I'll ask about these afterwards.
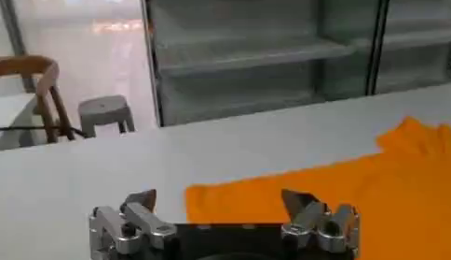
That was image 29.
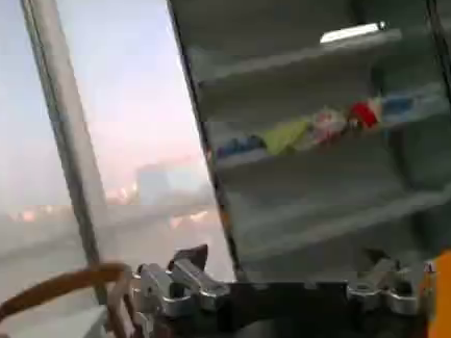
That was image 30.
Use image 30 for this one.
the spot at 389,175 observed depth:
167 cm
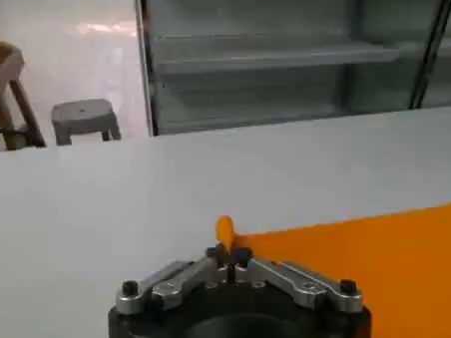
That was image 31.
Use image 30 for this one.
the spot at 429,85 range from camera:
131 cm
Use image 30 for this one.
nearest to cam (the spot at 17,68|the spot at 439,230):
The spot at 439,230
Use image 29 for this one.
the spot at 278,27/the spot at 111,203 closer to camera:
The spot at 111,203
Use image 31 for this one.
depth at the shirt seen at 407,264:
23 cm
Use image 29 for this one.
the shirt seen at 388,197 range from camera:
40 cm
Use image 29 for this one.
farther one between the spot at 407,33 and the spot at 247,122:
The spot at 407,33
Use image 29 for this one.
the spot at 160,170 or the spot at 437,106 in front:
The spot at 160,170
